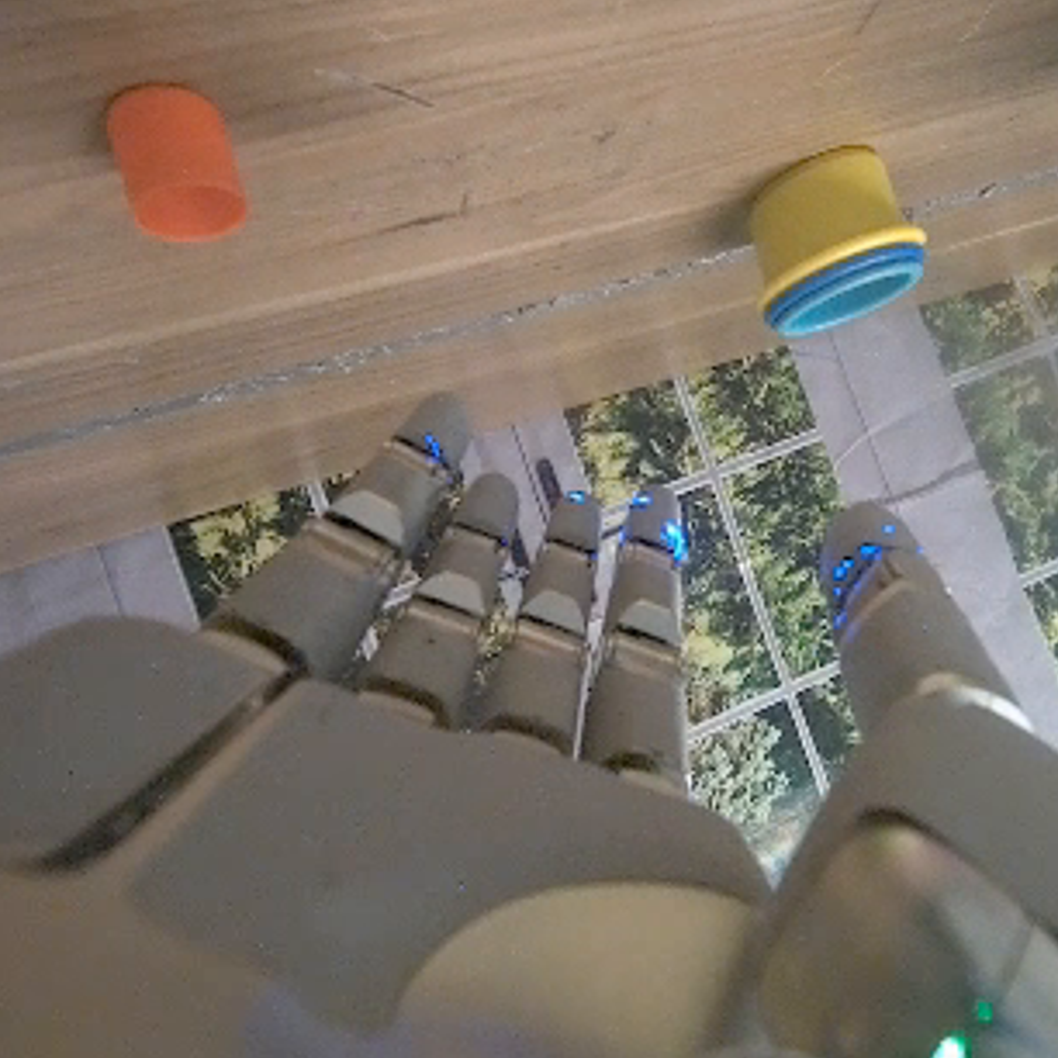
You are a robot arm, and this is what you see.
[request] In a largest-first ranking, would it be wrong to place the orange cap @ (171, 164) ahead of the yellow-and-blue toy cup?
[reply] yes
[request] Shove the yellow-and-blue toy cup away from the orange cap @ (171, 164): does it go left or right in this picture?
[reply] right
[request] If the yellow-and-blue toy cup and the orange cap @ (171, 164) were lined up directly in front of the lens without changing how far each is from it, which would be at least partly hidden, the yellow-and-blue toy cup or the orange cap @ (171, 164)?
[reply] the yellow-and-blue toy cup
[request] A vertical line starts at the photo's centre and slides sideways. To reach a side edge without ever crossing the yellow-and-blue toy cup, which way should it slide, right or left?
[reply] left
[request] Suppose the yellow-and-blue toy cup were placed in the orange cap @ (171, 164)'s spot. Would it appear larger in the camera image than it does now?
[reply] yes
